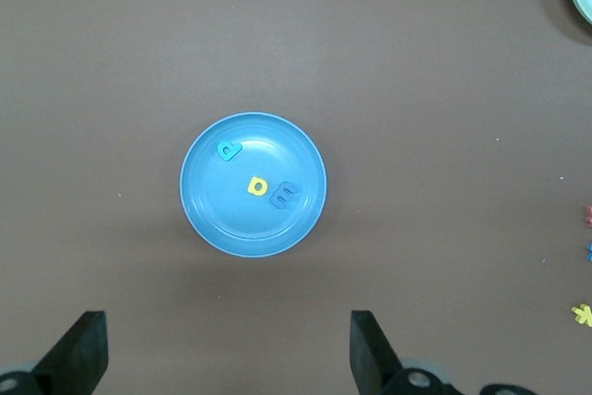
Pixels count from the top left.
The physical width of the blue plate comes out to 198mm.
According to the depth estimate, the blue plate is 576mm from the camera.
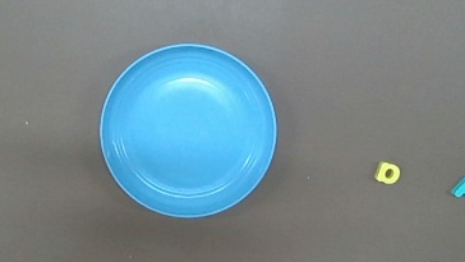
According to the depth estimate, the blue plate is 572mm from the camera.
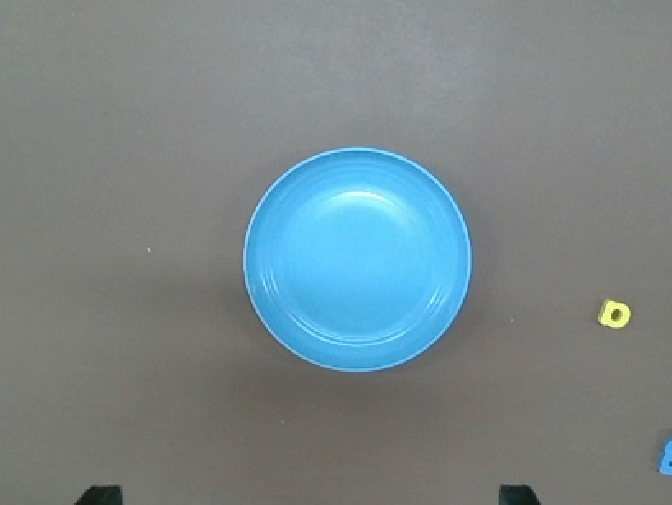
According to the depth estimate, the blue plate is 570mm from the camera.
